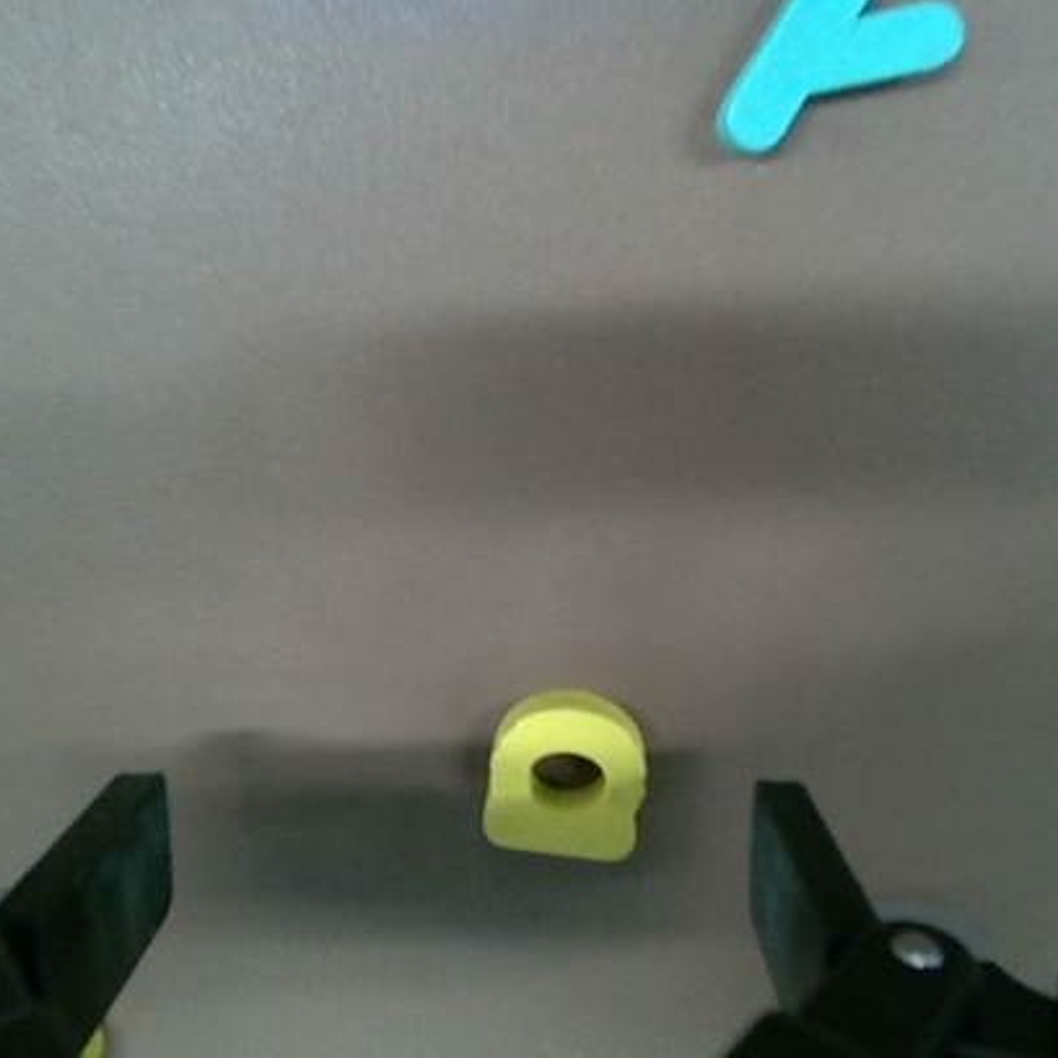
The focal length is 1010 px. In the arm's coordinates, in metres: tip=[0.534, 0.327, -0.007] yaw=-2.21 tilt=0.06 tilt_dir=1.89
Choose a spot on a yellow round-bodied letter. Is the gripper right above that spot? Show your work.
Yellow round-bodied letter: pixel (564, 776)
Going straight down, the gripper lands at: (469, 803)
Offset right in the picture ~ 0.016 m
Offset up in the picture ~ 0.005 m
Picture right, in the arm's axes = (cos(yaw), sin(yaw)) = (cos(-2.21), sin(-2.21)) = (-0.597, -0.803)
Picture up, in the arm's axes = (-sin(yaw), cos(yaw)) = (0.803, -0.597)
Move = offset right * picture right + offset up * picture up = 0.016 * (-0.597, -0.803) + 0.005 * (0.803, -0.597) = (-0.006, -0.016) m
New position = tip + move = (0.534, 0.327) + (-0.006, -0.016) = (0.528, 0.311) m
Distance to move = sqrt((-0.006)**2 + (-0.016)**2) = 0.017 m
Lined up (within 0.02 m)? 0.017 < 0.02, so yes
